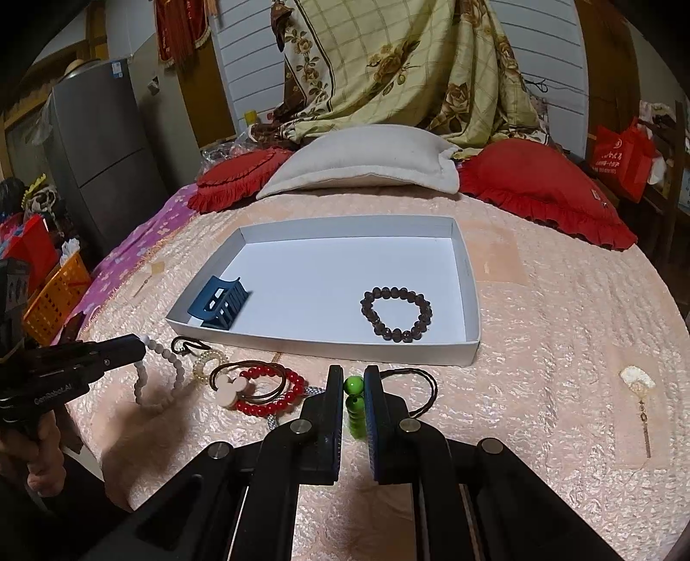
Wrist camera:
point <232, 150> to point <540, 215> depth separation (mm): 584
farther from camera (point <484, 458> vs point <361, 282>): point <361, 282>
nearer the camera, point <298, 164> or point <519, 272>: point <519, 272>
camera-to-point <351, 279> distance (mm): 307
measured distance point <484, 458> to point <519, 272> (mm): 286
